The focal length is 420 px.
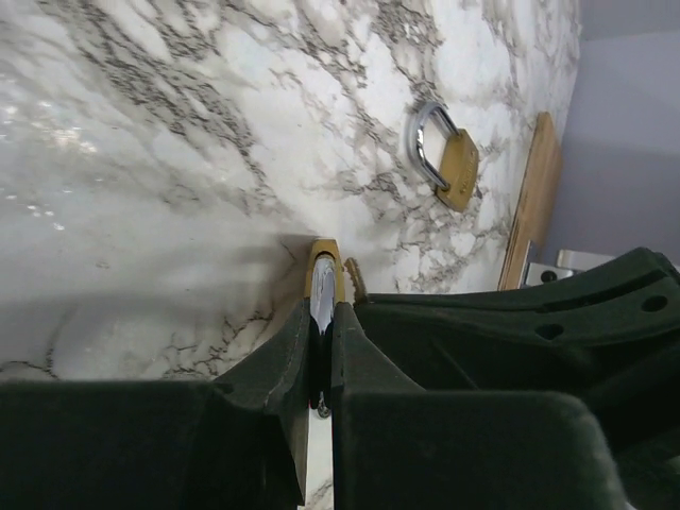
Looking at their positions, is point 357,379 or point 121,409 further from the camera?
point 357,379

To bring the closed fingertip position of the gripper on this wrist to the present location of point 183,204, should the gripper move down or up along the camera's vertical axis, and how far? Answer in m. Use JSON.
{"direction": "up", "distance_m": 0.039}

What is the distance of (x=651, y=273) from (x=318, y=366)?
123 mm

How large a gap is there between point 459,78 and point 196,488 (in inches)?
13.64

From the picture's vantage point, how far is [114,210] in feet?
0.420

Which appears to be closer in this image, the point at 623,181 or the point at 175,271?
the point at 175,271

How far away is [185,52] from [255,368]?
0.109 m

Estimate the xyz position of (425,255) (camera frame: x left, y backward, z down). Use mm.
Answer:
(-68, -341, -4)

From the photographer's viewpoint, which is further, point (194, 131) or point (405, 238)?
point (405, 238)

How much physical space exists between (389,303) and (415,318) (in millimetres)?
15

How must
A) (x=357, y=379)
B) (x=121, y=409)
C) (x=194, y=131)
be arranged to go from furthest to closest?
(x=194, y=131) > (x=357, y=379) > (x=121, y=409)

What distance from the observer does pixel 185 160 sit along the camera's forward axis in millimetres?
145

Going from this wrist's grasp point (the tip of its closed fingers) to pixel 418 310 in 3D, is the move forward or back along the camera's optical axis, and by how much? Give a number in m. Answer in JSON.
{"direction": "forward", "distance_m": 0.023}

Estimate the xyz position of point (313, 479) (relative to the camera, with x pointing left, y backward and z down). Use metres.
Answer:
(0.018, -0.264, 0.140)

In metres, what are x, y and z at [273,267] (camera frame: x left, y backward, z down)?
(0.032, -0.194, 0.003)

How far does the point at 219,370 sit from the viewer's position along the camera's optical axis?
17.8cm

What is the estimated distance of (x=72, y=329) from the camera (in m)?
0.125

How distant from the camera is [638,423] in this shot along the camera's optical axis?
13.6 centimetres

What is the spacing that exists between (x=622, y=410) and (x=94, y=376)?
0.174 metres

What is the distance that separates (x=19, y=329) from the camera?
0.372 ft

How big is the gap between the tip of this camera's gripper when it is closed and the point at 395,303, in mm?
42

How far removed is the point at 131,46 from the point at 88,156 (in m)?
0.036

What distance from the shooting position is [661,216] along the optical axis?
0.692 metres

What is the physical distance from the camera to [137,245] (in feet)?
0.449

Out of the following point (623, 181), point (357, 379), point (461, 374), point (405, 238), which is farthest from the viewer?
point (623, 181)

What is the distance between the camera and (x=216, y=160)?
15.6 cm

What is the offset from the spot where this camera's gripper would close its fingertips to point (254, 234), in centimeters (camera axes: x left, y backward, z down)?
(3.2, -3.0, -3.0)
